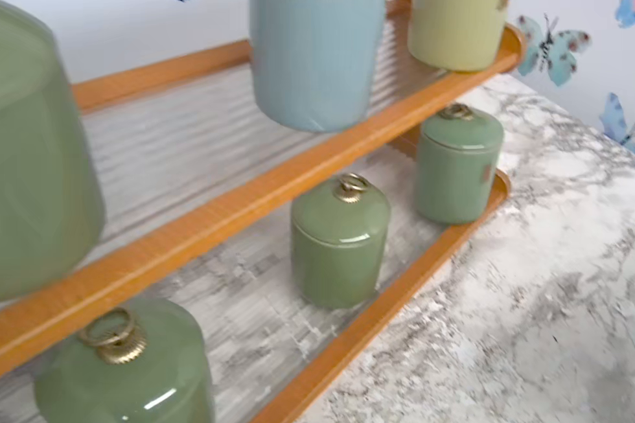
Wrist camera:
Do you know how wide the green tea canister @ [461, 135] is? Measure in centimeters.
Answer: 7.4cm.
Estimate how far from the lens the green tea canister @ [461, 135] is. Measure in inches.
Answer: 15.4in.
